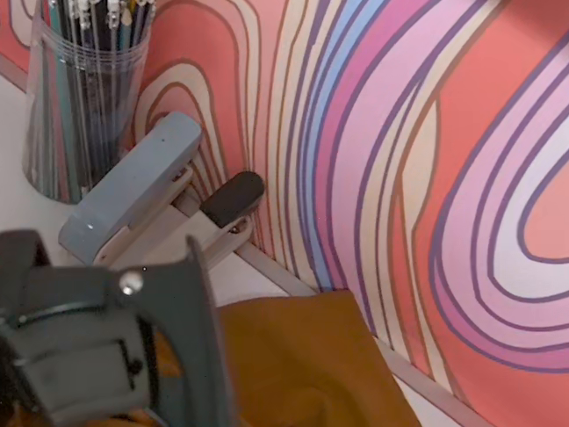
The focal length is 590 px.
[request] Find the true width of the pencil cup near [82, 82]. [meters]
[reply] roughly 0.080 meters
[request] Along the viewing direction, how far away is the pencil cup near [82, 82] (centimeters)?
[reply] It's 42.6 centimeters away.
